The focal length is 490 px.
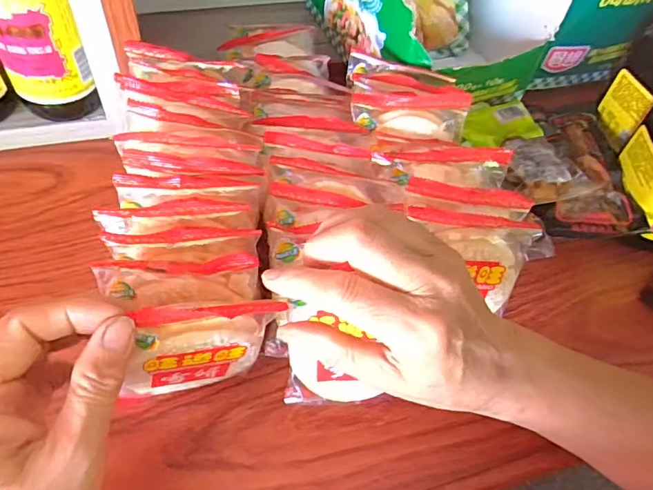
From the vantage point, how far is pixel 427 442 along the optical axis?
32.0cm

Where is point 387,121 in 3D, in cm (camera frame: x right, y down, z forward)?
(4.7, -9.4, 37.3)

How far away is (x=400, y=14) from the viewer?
1.298 feet

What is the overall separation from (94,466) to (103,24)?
11.96 inches

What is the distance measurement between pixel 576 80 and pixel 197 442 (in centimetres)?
54.2

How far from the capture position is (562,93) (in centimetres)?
57.5

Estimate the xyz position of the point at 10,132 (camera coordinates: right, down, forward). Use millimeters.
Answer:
(-273, -97, 420)

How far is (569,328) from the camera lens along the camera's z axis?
38.3 cm

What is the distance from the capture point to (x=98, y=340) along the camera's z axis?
212 millimetres

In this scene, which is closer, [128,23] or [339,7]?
[128,23]

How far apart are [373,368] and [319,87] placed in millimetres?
264

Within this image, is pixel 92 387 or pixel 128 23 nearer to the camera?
pixel 92 387

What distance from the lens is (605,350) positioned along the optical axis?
38.2 centimetres

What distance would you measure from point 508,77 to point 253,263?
0.34m

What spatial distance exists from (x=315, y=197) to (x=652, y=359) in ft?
0.99

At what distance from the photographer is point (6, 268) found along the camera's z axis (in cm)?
35.3

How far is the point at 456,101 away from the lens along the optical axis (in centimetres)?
37.0

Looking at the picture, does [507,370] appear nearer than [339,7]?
Yes

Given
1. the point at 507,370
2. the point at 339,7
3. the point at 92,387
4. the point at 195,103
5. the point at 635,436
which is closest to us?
the point at 92,387

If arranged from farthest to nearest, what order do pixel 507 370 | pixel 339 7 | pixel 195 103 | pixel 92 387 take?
pixel 339 7
pixel 195 103
pixel 507 370
pixel 92 387

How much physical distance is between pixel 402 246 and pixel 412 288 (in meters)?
0.02

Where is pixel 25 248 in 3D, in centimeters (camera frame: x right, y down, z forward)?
(-22.5, 0.2, 36.4)

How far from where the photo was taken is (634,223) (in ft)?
1.32
